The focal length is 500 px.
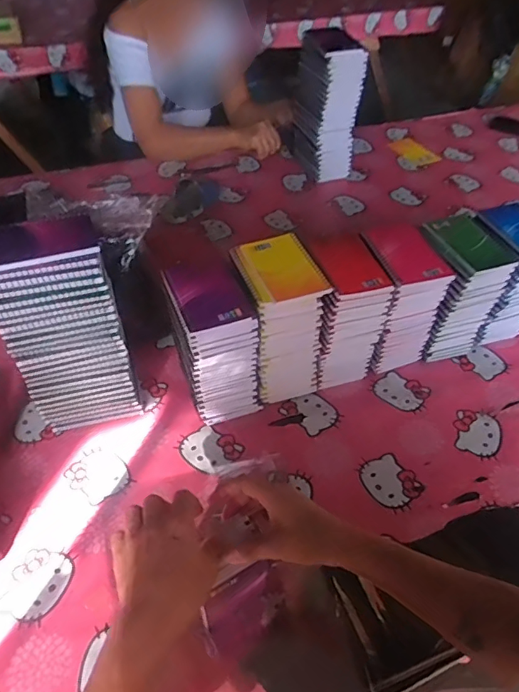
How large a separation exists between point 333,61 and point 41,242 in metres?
0.78

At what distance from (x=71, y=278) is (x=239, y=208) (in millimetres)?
664

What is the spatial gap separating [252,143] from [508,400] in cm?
83.5

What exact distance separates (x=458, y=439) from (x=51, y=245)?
62.3cm

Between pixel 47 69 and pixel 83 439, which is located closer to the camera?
pixel 83 439

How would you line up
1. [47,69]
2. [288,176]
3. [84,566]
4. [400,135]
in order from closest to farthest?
1. [84,566]
2. [288,176]
3. [400,135]
4. [47,69]

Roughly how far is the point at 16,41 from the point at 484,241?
6.179 feet

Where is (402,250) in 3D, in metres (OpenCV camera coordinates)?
(0.207, -0.136, 0.737)

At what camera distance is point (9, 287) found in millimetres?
570

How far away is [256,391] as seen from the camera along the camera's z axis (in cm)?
75.1

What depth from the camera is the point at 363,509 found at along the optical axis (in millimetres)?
673

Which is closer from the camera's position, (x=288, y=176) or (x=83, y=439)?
(x=83, y=439)

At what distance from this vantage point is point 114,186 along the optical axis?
4.042ft

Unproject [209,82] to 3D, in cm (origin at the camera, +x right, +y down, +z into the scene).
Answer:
(-13.3, -70.6, 142.6)

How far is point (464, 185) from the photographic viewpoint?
1.31 m

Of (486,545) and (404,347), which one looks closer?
(486,545)

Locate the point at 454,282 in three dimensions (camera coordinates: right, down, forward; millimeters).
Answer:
(286, -91, 741)

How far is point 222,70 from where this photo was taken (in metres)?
1.42

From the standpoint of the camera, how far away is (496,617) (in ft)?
1.40

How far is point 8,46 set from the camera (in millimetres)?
1892

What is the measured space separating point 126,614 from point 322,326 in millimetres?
456

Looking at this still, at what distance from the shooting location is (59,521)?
2.122ft

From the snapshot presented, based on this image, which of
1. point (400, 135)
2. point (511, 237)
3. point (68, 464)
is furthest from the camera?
point (400, 135)
